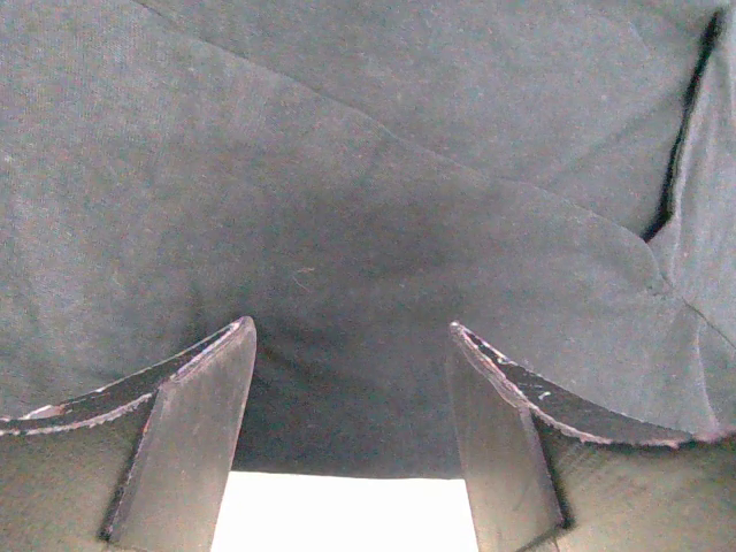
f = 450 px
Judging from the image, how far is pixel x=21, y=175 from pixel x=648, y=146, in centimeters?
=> Best guess: 24.5 centimeters.
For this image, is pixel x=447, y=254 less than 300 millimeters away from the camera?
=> yes
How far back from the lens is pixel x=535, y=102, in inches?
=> Depth: 7.2 inches.
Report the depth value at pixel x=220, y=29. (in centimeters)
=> Approximately 14.4 centimeters.
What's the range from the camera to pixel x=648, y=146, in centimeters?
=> 20.5 centimeters, roughly.
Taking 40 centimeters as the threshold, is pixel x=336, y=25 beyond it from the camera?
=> no
